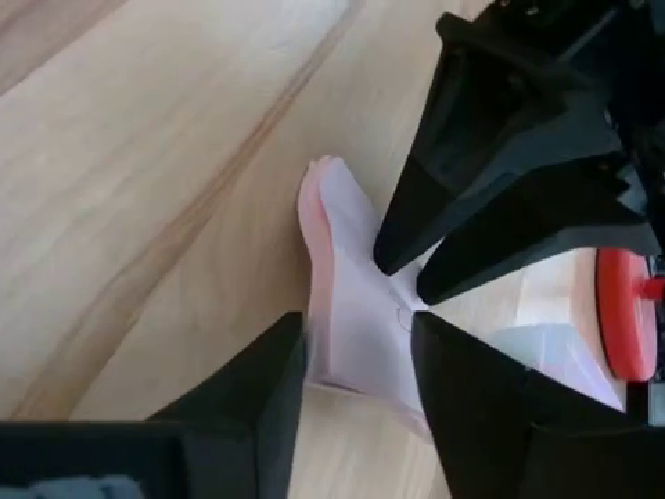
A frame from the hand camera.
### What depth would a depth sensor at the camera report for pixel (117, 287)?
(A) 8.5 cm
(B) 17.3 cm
A

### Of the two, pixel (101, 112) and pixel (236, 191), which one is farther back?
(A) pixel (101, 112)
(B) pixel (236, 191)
B

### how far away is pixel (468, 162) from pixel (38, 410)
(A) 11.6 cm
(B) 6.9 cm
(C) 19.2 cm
A

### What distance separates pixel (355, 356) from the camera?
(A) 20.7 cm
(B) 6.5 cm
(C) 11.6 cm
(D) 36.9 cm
C

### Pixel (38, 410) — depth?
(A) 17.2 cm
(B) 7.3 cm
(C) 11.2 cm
B

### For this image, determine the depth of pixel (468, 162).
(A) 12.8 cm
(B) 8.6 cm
A

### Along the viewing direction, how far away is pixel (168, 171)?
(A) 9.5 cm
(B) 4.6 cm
A

